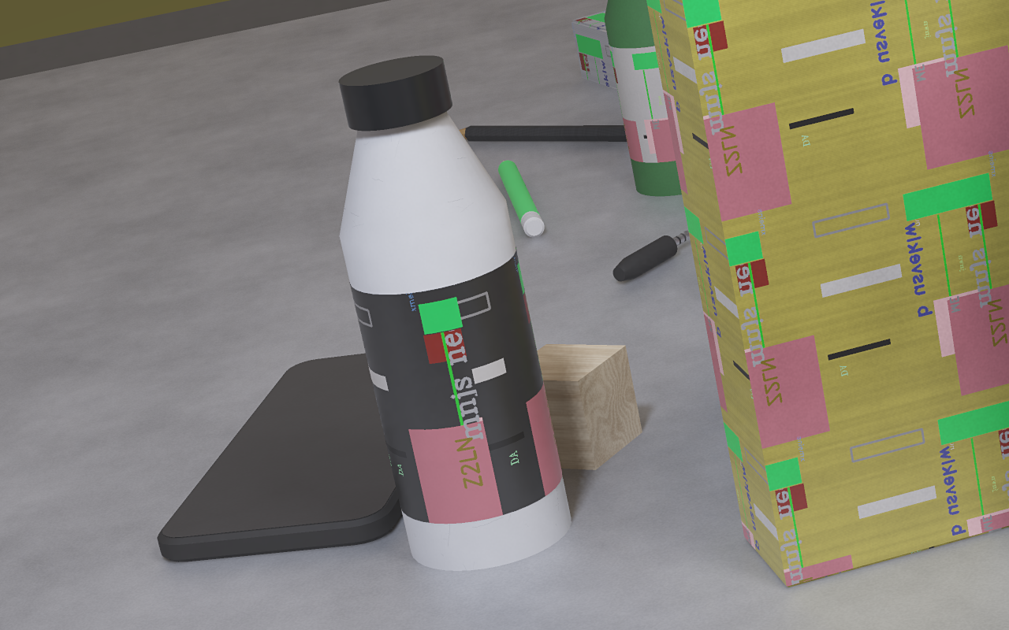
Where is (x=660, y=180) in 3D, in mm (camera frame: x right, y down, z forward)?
(65, -56, 1059)

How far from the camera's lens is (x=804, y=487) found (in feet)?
2.187

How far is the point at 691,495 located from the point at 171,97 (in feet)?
2.571

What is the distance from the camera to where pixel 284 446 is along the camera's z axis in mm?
834

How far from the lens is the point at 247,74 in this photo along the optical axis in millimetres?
1488

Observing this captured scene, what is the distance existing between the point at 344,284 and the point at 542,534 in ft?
1.048

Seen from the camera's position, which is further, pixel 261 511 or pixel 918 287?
pixel 261 511

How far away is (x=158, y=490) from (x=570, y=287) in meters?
0.200

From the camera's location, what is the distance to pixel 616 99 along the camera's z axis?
1.244 metres

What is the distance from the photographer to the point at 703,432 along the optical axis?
79.4 cm

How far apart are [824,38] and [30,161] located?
81.7 centimetres

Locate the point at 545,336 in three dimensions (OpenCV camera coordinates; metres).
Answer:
(0.015, 0.008, 0.915)

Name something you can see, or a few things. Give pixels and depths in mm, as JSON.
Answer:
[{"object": "pen", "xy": [521, 199], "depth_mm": 1068}, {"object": "block", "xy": [589, 402], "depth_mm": 778}]

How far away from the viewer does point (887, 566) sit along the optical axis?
0.675m

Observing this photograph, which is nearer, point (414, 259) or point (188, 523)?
point (414, 259)

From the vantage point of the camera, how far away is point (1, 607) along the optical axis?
2.529 ft

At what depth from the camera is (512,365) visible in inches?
28.15

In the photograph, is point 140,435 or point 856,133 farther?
point 140,435
